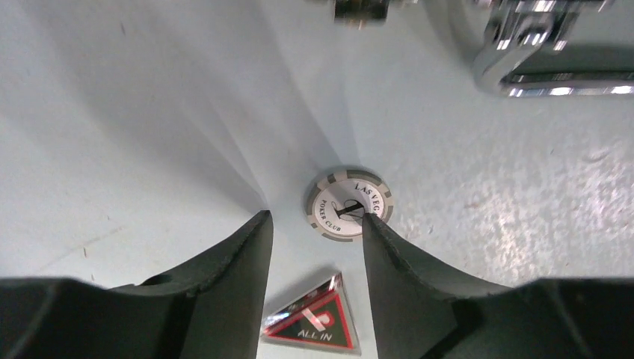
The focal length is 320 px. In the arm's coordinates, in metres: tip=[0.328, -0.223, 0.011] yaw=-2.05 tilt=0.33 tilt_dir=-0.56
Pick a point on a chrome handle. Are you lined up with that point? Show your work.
Chrome handle: pixel (531, 24)
Going straight down, the gripper lands at: (313, 214)
Offset right in the picture ≈ 0.054 m
Offset up in the picture ≈ 0.084 m
Picture right, in the arm's axes = (cos(yaw), sin(yaw)) = (cos(-2.05), sin(-2.05)) = (-0.461, -0.887)
Picture up, in the arm's axes = (-sin(yaw), cos(yaw)) = (0.887, -0.461)
Move = offset right × picture right + offset up × picture up = 0.054 × (-0.461, -0.887) + 0.084 × (0.887, -0.461) = (0.050, -0.087) m
New position = tip + move = (0.328, -0.223) + (0.050, -0.087) = (0.378, -0.310) m
Length of the move = √(0.050² + (-0.087)²) = 0.100 m
Lined up (within 0.02 m)? 0.100 ≥ 0.02, so no
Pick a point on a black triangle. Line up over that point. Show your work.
Black triangle: pixel (294, 329)
Going straight down, the gripper lands at: (313, 214)
Offset right in the picture ≈ -0.013 m
Offset up in the picture ≈ -0.083 m
Picture right, in the arm's axes = (cos(yaw), sin(yaw)) = (cos(-2.05), sin(-2.05)) = (-0.461, -0.887)
Picture up, in the arm's axes = (-sin(yaw), cos(yaw)) = (0.887, -0.461)
Move = offset right × picture right + offset up × picture up = -0.013 × (-0.461, -0.887) + (-0.083) × (0.887, -0.461) = (-0.068, 0.050) m
New position = tip + move = (0.328, -0.223) + (-0.068, 0.050) = (0.260, -0.173) m
Length of the move = √((-0.068)² + 0.050²) = 0.084 m
Lined up already (within 0.02 m)? 0.084 ≥ 0.02, so no
